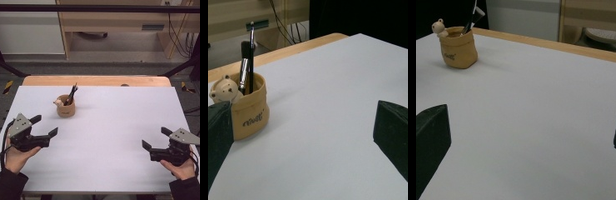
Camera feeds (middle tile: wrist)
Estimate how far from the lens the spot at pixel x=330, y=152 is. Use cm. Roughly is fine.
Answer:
around 27 centimetres
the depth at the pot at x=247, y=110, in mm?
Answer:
around 242 millimetres
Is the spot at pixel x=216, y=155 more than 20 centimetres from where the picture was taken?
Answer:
no
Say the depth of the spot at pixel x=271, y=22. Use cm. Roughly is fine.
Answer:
around 159 centimetres
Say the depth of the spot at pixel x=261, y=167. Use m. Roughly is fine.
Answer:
around 0.24 metres
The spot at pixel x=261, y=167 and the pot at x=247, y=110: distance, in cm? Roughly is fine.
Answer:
around 8 centimetres
